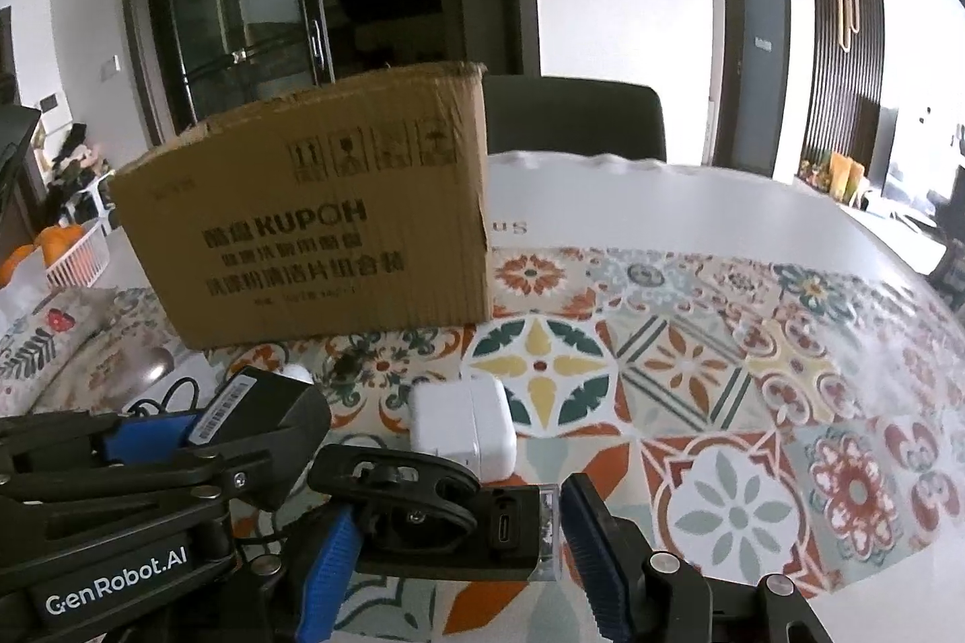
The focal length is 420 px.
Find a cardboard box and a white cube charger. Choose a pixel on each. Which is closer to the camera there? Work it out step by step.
Cardboard box: at (331, 209), depth ≈ 19.5 cm
White cube charger: at (462, 422), depth ≈ 17.2 cm
Comparison: 17.2 < 19.5
Closer to the camera: white cube charger
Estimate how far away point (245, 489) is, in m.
0.106
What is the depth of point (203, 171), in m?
0.169
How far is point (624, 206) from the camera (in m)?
0.387
